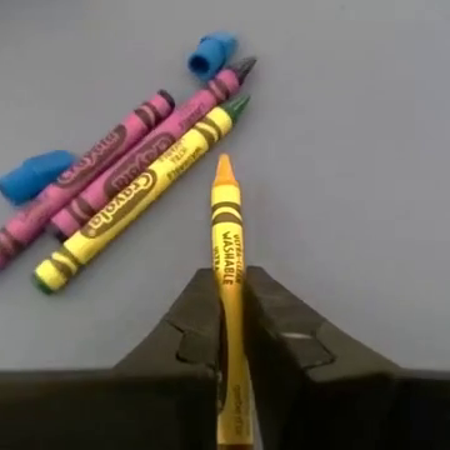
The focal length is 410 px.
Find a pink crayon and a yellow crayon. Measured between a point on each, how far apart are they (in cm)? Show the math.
Pink crayon: at (21, 230), depth ≈ 12.2 cm
Yellow crayon: at (85, 244), depth ≈ 11.8 cm
Difference in the image plane ≈ 2.1 cm
Depth difference = 12.2 - 11.8 = 0.4 cm
Straight-line distance = sqrt(difference in the image plane^2 + depth difference^2) = sqrt(2.1^2 + 0.4^2) = 2.1 cm
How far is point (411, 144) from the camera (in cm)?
13.2
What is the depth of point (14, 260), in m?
0.13
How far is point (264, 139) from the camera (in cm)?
13.6
